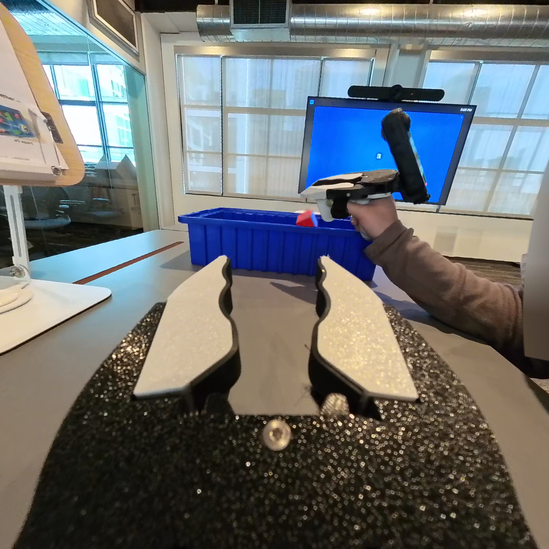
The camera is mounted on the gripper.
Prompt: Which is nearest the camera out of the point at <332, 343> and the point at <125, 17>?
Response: The point at <332, 343> is the nearer one.

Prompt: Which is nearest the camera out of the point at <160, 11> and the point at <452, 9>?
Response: The point at <452, 9> is the nearer one.

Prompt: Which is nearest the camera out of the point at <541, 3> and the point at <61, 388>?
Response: The point at <61, 388> is the nearer one.

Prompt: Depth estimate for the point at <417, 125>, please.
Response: It's 8.0 feet away.

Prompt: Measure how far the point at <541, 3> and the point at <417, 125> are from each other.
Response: Straight line: 7.4 feet.

